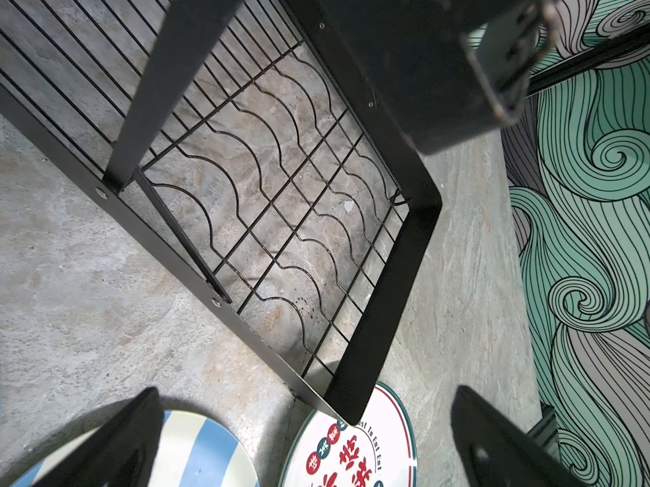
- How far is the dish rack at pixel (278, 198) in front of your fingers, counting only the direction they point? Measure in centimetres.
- 21.4 cm.
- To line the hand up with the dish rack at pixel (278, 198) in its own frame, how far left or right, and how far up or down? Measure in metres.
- Left by 0.028 m, down by 0.025 m.
